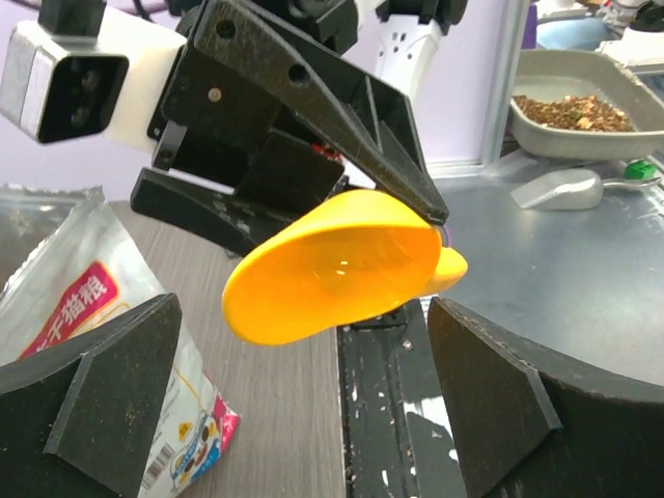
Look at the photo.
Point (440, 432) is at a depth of 18 in.
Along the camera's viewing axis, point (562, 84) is 38 in out.
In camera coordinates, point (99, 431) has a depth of 4 in.
